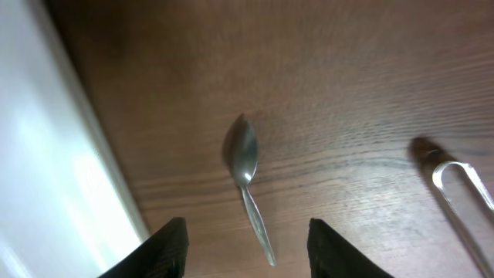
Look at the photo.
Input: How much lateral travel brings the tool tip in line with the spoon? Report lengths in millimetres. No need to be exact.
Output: 3 left
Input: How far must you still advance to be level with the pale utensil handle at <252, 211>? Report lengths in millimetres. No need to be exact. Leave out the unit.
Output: 87
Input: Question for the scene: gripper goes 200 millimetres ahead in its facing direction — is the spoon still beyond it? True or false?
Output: False
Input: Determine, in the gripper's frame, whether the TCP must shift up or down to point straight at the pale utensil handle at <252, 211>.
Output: down
